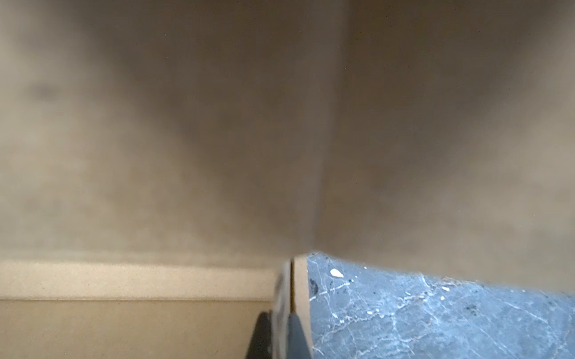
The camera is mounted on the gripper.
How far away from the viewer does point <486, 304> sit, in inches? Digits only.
8.3
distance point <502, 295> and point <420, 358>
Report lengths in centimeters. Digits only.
7.4
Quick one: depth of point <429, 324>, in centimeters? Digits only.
20.5
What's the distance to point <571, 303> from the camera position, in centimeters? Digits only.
21.0
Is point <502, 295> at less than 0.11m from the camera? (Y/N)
N
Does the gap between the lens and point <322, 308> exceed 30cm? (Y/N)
N
